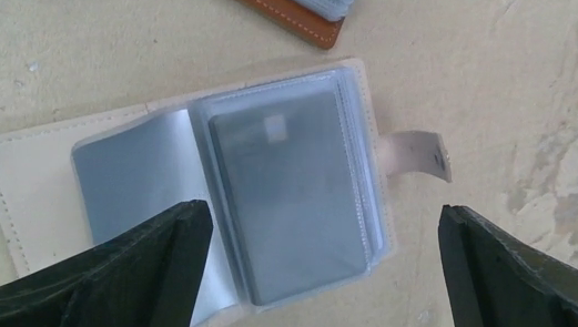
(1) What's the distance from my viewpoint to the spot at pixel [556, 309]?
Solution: Roughly 6.8 centimeters.
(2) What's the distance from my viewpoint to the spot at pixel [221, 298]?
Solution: Roughly 21.5 centimeters.
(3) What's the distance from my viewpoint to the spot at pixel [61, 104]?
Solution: Roughly 19.6 centimeters.
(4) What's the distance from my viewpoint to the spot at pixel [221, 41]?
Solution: Roughly 21.0 centimeters.
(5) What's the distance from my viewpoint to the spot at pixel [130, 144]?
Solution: Roughly 18.5 centimeters.
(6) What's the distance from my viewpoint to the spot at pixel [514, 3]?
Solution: Roughly 25.3 centimeters.
